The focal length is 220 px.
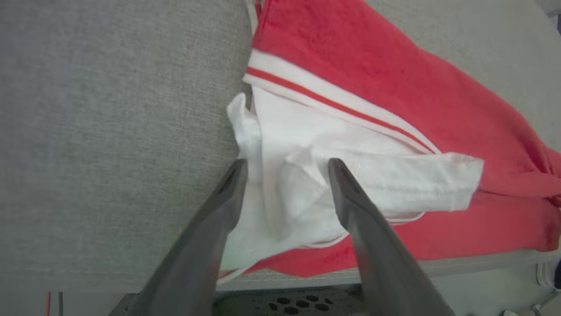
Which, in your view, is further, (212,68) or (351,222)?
(212,68)

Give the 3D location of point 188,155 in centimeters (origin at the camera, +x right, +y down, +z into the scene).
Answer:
(-4.9, 0.3, 11.1)

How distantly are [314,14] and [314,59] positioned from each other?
0.085 ft

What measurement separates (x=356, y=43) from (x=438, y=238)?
0.634ft

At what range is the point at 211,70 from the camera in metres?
0.114

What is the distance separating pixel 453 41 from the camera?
7.49 inches

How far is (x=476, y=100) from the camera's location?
0.189 metres

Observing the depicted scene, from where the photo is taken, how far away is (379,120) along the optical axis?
0.485ft

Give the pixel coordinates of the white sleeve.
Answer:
(372,175)

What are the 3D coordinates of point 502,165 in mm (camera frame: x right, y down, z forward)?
(227, 16, 210)

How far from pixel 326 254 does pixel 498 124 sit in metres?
0.217

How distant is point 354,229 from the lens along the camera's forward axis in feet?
0.247

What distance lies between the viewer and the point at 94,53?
96 mm

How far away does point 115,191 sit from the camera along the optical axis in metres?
0.101

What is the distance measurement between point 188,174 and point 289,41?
9.4 cm

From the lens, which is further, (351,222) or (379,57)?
(379,57)

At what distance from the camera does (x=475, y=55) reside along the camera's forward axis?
0.664 ft

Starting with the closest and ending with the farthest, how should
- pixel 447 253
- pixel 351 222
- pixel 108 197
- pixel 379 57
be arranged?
1. pixel 351 222
2. pixel 108 197
3. pixel 379 57
4. pixel 447 253
